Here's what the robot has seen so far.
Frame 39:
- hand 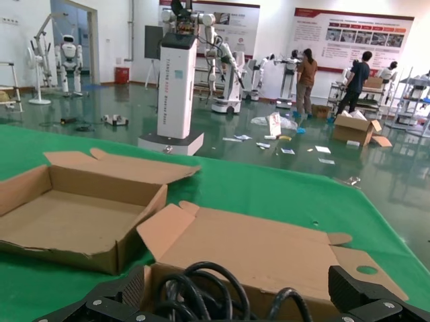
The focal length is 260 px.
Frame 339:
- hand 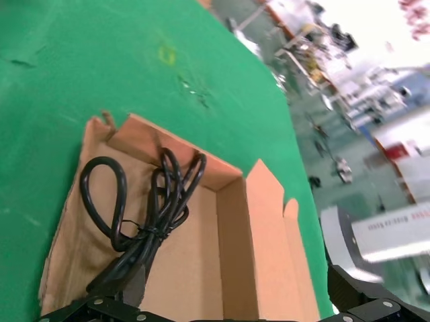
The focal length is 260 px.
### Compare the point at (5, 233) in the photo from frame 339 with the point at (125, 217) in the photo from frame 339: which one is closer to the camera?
The point at (5, 233) in the photo from frame 339

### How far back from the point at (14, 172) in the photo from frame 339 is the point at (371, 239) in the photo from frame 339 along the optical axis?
6.1 feet

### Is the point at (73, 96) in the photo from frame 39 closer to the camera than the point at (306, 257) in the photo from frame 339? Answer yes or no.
No

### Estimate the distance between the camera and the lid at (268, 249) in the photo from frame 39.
1.2 feet

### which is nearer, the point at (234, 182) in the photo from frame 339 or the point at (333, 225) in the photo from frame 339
The point at (234, 182) in the photo from frame 339

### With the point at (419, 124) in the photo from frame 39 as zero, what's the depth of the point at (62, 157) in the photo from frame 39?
-16.0 feet

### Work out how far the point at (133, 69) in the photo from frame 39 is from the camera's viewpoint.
22.8 feet

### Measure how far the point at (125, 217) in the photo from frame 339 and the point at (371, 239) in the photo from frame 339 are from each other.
7.6 feet

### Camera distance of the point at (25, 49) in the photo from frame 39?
15.4 feet

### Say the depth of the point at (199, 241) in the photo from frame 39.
1.2 feet

